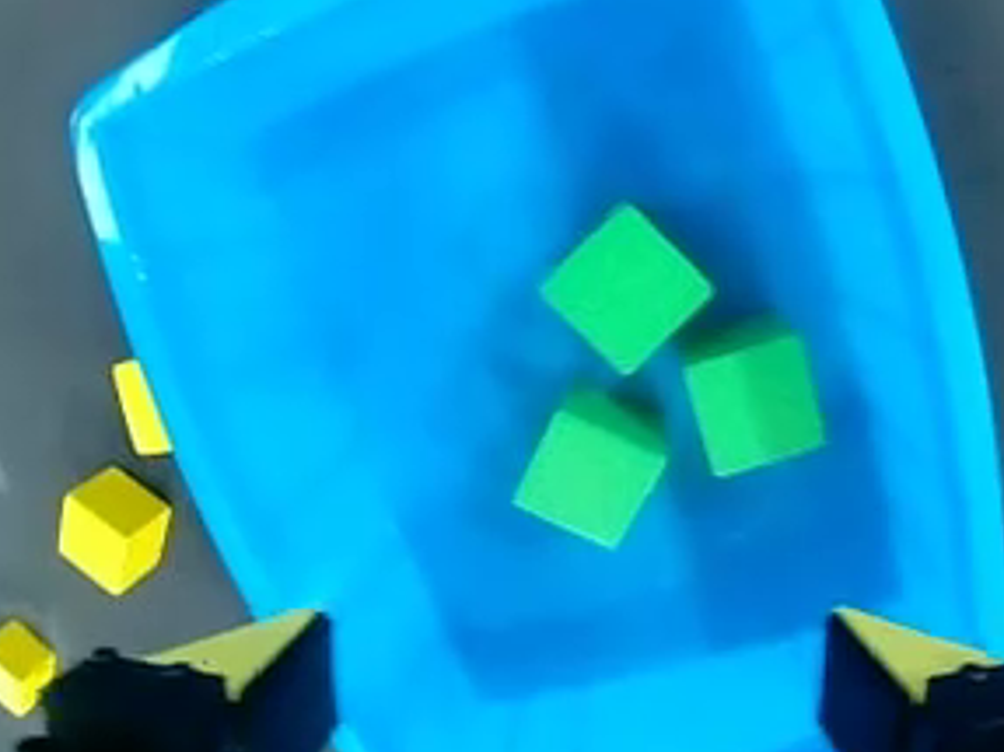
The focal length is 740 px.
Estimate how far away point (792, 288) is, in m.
0.197
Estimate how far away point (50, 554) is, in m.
0.250
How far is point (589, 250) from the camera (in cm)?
16.7
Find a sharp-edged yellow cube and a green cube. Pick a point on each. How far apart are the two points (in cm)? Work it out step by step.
Sharp-edged yellow cube: at (127, 386), depth ≈ 19.3 cm
Green cube: at (624, 288), depth ≈ 16.9 cm
Gap across the image ≈ 15.2 cm
Depth gap = 19.3 - 16.9 = 2.4 cm
Total distance = √(gap across the image² + depth gap²) = √(15.2² + 2.4²) = 15.4 cm
